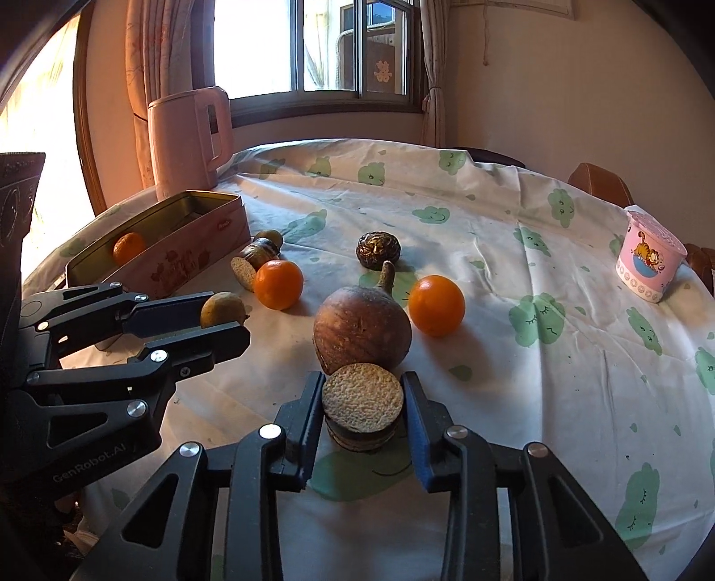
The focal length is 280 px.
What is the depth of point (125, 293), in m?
0.11
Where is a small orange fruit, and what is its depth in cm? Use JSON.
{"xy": [435, 303], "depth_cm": 15.2}
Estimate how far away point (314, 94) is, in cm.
121.5
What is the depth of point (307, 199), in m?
0.33
